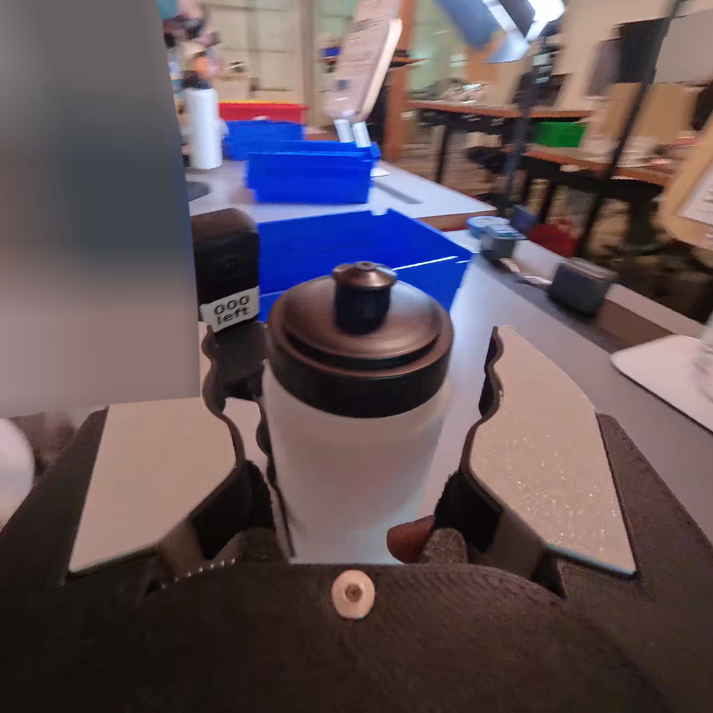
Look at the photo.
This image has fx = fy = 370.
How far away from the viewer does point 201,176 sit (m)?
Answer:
0.996 m.
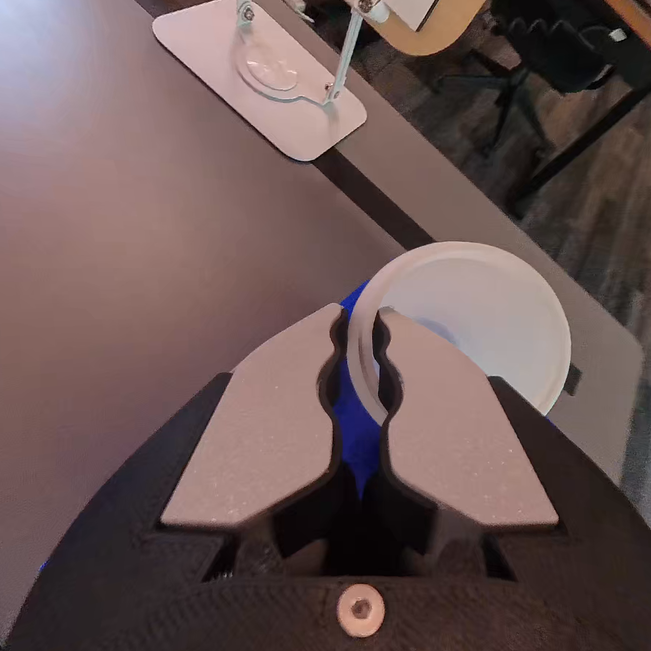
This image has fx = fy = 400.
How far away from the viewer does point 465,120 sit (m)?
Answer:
1.887 m.
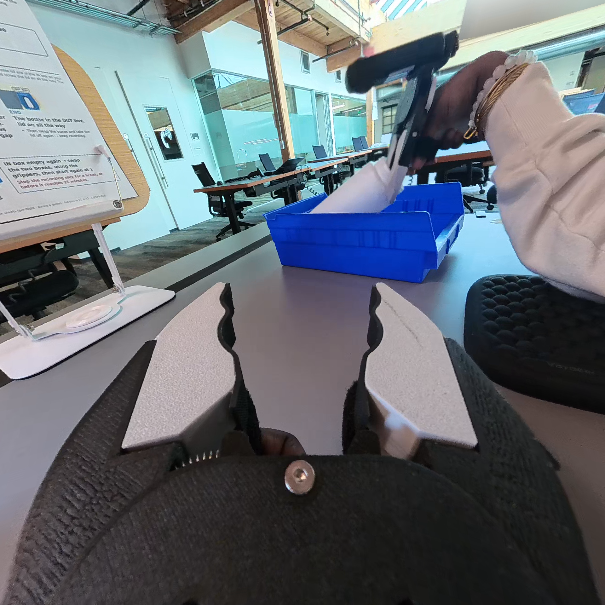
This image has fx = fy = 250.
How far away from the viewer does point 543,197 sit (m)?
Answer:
0.242 m.
